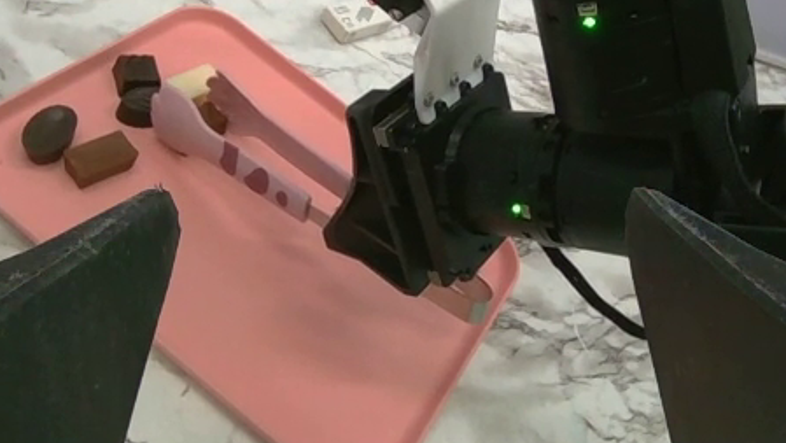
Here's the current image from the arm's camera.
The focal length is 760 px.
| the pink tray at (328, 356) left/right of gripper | left |
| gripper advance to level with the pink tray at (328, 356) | 8.9 centimetres |
